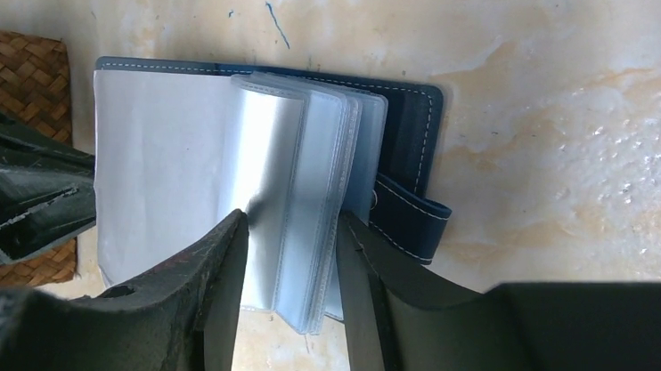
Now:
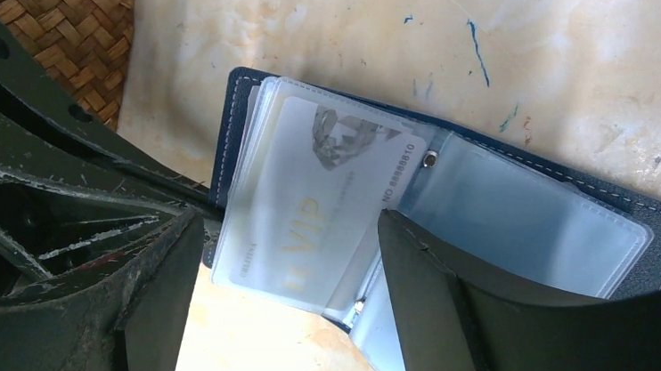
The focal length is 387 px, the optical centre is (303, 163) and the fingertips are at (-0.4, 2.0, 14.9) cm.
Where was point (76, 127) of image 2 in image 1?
out of view
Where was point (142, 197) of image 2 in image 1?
[56, 170]
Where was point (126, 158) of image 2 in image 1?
[43, 146]
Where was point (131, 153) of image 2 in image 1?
[48, 143]
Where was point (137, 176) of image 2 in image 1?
[52, 157]
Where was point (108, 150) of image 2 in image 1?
[27, 142]
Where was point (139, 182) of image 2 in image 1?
[53, 160]
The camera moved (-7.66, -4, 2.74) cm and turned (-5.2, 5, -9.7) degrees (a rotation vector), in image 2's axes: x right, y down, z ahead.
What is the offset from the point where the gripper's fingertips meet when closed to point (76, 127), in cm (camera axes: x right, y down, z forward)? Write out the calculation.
In image 1: out of view, so can't triangulate
Depth by eye ≈ 14.4 cm
Right of the camera ≈ -8.6 cm
Down from the camera ≈ -1.4 cm
Offset = (right, down, depth) - fingertips = (-8.6, -1.4, 14.4) - (-0.4, 2.0, 14.9) = (-8.2, -3.4, -0.5) cm
Between the fingers? no
